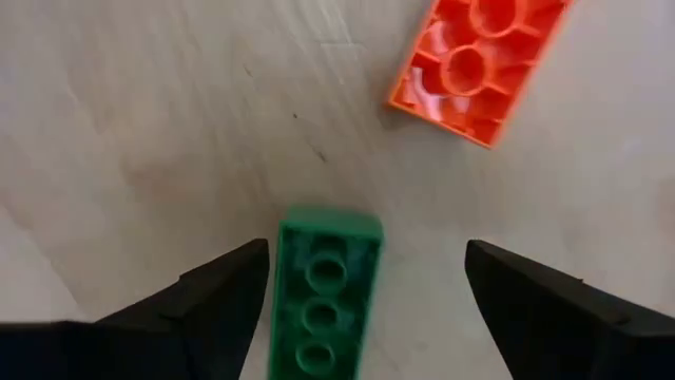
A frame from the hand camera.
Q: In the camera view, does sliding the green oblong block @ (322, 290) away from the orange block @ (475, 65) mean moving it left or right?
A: left
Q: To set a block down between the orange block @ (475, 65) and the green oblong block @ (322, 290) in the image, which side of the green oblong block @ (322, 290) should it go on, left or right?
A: right
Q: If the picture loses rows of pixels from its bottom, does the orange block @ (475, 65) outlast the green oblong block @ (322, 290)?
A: yes
